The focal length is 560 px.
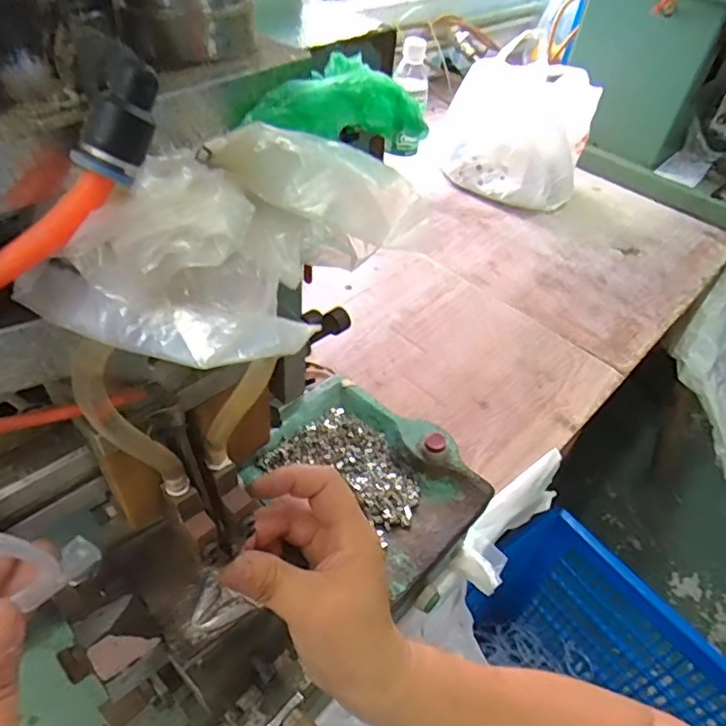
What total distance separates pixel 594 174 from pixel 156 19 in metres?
1.092

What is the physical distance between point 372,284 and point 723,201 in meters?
0.671

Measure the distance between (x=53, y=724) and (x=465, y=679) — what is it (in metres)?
0.269

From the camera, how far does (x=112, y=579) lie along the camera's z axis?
0.276 metres

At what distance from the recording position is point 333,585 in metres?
0.263

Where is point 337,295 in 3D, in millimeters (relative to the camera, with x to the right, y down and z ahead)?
(-35, -91, 761)

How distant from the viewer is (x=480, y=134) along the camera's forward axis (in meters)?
0.960

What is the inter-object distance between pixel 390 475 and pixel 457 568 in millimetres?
106

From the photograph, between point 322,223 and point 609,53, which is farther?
point 609,53

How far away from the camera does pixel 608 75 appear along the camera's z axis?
1052mm

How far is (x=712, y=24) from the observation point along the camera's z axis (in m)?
0.790

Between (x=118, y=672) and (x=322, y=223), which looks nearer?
(x=322, y=223)

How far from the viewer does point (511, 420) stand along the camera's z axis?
24.74 inches

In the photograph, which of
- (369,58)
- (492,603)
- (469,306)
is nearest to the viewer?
(369,58)

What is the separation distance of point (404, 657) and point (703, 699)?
0.823m

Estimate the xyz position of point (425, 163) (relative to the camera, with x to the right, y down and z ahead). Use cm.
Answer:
(11.4, -36.4, 102.0)

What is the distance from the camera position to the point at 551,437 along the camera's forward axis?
0.623 metres

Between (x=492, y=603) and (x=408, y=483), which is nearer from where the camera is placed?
(x=408, y=483)

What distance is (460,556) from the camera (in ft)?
1.659

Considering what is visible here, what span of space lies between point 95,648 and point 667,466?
62.30 inches

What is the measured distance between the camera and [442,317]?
73.8 centimetres

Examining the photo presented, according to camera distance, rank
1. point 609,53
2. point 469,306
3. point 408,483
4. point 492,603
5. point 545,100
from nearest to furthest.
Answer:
point 408,483
point 469,306
point 545,100
point 609,53
point 492,603

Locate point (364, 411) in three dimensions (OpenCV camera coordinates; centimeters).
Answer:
(0.1, 4.5, 52.9)
